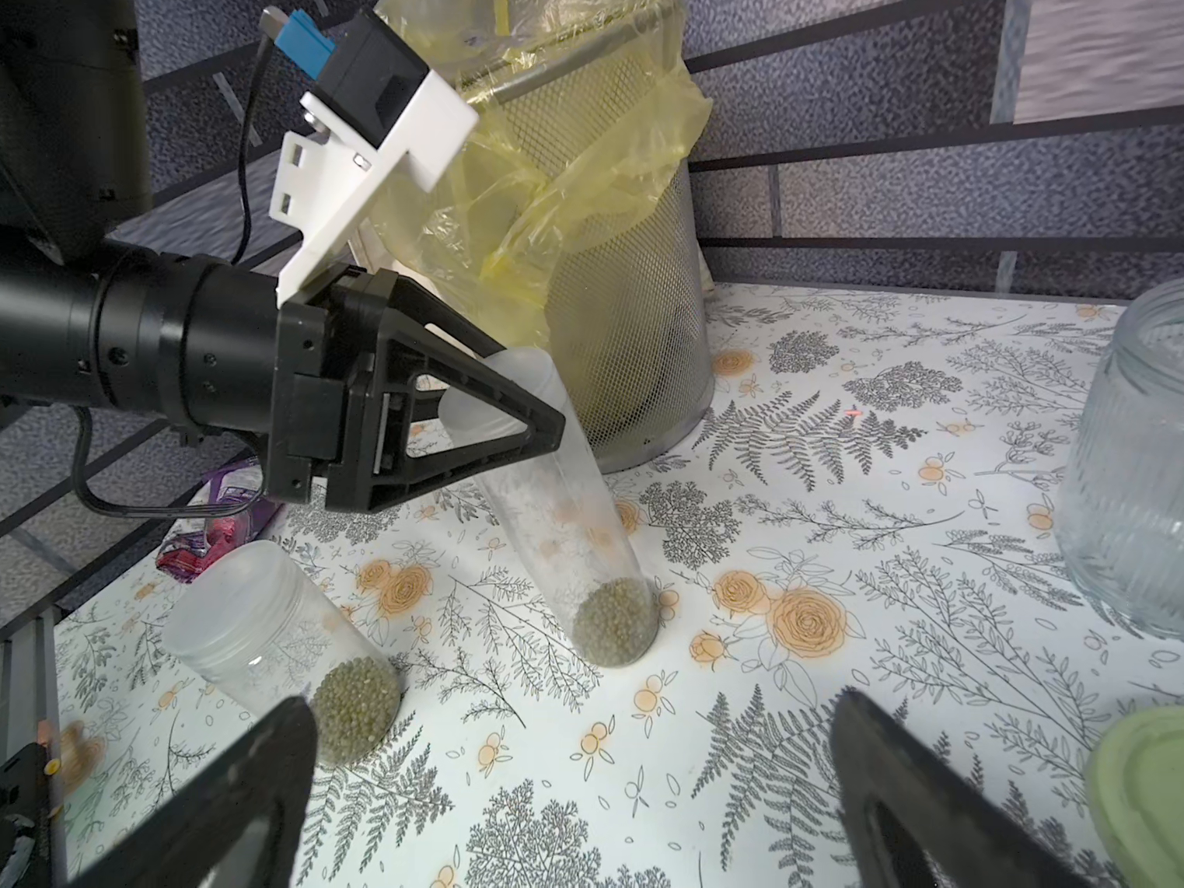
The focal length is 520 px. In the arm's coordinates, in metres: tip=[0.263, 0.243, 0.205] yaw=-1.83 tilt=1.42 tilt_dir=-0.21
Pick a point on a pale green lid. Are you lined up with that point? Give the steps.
Pale green lid: pixel (1178, 821)
Spot straight below the gripper: below the picture
Gap right in the picture ≈ 0.173 m
Gap up in the picture ≈ 0.029 m
Picture right, in the arm's axes = (cos(yaw), sin(yaw)) = (cos(-1.83), sin(-1.83)) = (-0.256, -0.967)
Picture up, in the arm's axes = (-sin(yaw), cos(yaw)) = (0.967, -0.256)
Move = gap right * picture right + gap up * picture up = 0.173 * (-0.256, -0.967) + 0.029 * (0.967, -0.256) = (-0.016, -0.175) m
Goal = tip + move = (0.263, 0.243) + (-0.016, -0.175) = (0.247, 0.068) m
Length of the move = sqrt((-0.016)^2 + (-0.175)^2) = 0.176 m
Lined up (within 0.02 m)? 0.176 >= 0.02, so no
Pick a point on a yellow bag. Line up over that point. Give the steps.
Yellow bag: pixel (613, 108)
Spot straight below the gripper: below the picture
Gap right in the picture ≈ 0.043 m
Gap up in the picture ≈ 0.271 m
Picture right, in the arm's axes = (cos(yaw), sin(yaw)) = (cos(-1.83), sin(-1.83)) = (-0.256, -0.967)
Picture up, in the arm's axes = (-sin(yaw), cos(yaw)) = (0.967, -0.256)
Move = gap right * picture right + gap up * picture up = 0.043 * (-0.256, -0.967) + 0.271 * (0.967, -0.256) = (0.251, -0.111) m
Goal = tip + move = (0.263, 0.243) + (0.251, -0.111) = (0.514, 0.132) m
Length of the move = sqrt(0.251^2 + (-0.111)^2) = 0.274 m
Already lined up (within 0.02 m)? 0.274 >= 0.02, so no
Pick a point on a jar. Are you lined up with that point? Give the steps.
Jar: pixel (1183, 491)
Spot straight below the gripper: below the picture
Gap right in the picture ≈ 0.209 m
Gap up in the picture ≈ 0.100 m
Picture right, in the arm's axes = (cos(yaw), sin(yaw)) = (cos(-1.83), sin(-1.83)) = (-0.256, -0.967)
Picture up, in the arm's axes = (-sin(yaw), cos(yaw)) = (0.967, -0.256)
Move = gap right * picture right + gap up * picture up = 0.209 * (-0.256, -0.967) + 0.100 * (0.967, -0.256) = (0.043, -0.228) m
Goal = tip + move = (0.263, 0.243) + (0.043, -0.228) = (0.306, 0.015) m
Length of the move = sqrt(0.043^2 + (-0.228)^2) = 0.232 m
Lined up (within 0.02 m)? 0.232 >= 0.02, so no
